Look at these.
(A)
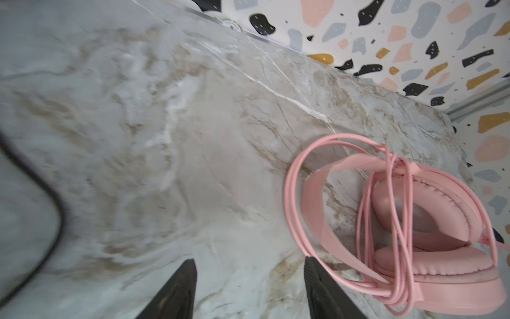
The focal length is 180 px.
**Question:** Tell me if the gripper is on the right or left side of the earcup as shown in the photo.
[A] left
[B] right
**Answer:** [A] left

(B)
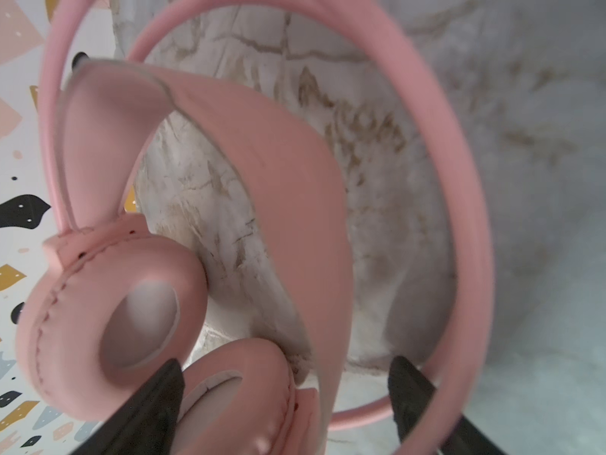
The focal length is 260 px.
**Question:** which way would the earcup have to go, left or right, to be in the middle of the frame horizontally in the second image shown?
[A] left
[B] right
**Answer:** [B] right

